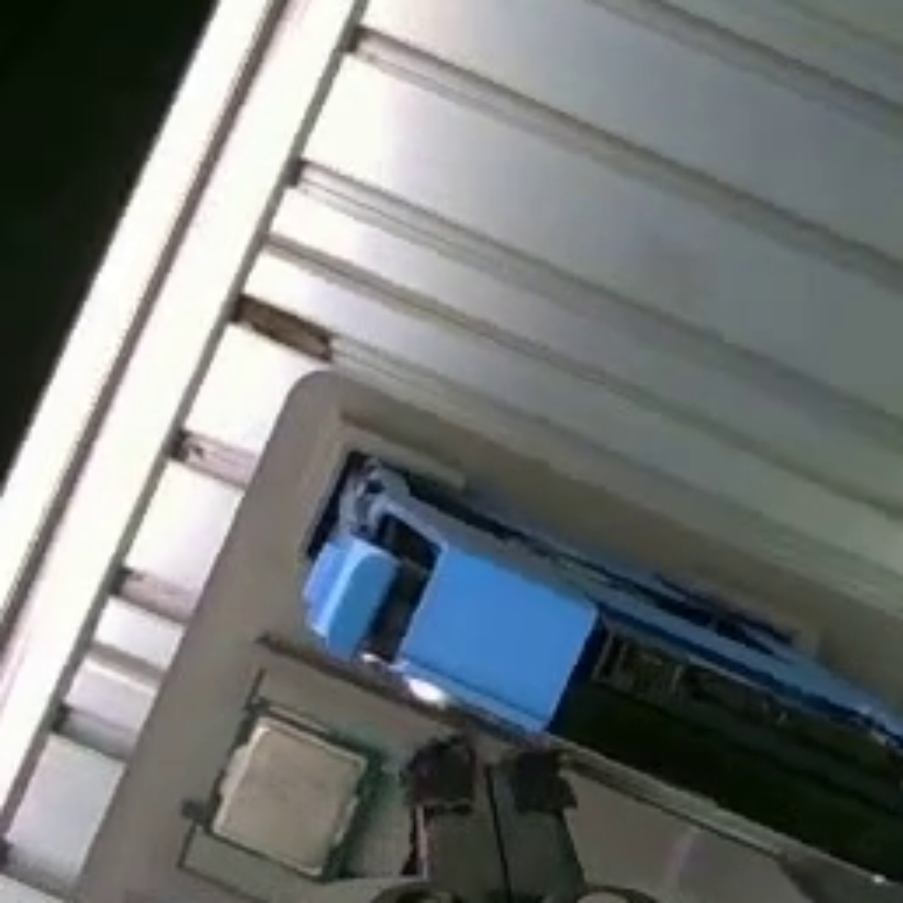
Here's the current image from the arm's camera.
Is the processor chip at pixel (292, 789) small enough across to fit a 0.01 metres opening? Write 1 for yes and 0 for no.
0
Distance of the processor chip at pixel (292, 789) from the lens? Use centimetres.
34.8
